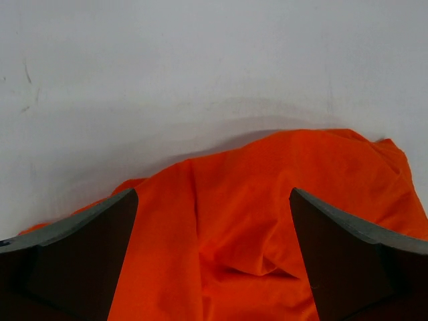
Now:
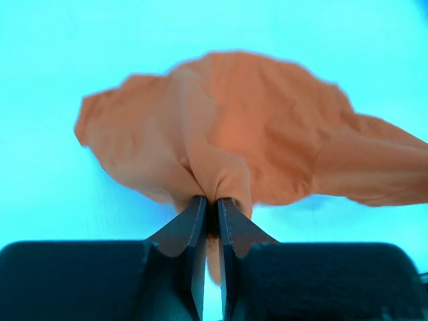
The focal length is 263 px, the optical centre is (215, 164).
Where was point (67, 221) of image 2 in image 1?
out of view
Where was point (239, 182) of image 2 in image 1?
moved
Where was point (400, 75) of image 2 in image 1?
out of view
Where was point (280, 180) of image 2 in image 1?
out of view
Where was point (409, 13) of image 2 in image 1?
out of view
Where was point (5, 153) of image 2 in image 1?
out of view
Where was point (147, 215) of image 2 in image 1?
out of view
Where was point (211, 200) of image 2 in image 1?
moved
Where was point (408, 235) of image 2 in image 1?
out of view
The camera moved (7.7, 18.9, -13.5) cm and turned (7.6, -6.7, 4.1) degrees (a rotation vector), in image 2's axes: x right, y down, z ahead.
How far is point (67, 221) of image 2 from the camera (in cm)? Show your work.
In image 1: out of view, so can't triangulate
Estimated depth ≈ 35.5 cm
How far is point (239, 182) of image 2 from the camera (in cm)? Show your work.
In image 1: it moved, so can't triangulate
Estimated depth ≈ 13.6 cm
